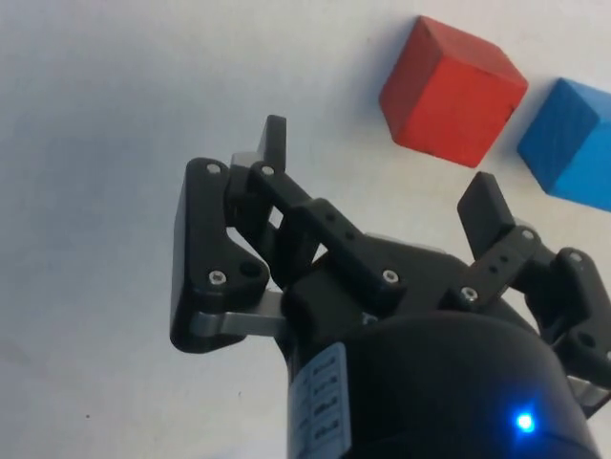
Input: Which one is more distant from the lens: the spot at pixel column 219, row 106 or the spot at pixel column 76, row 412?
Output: The spot at pixel column 76, row 412
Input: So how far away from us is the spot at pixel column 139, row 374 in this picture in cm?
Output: 47.3 cm
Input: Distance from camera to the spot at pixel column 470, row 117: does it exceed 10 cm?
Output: Yes
